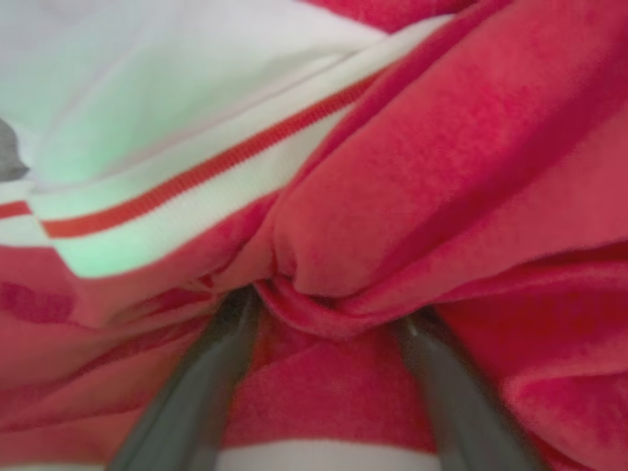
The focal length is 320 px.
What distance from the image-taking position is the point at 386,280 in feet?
0.256

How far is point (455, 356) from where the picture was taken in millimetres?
74

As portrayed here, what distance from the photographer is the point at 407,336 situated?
0.082 m

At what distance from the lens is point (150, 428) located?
2.32 inches

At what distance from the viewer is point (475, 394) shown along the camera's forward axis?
0.212ft

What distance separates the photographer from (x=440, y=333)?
0.080 metres

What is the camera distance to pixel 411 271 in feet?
0.246

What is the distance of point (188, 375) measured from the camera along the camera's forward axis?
0.068 m

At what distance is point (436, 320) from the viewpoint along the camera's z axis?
3.22 inches
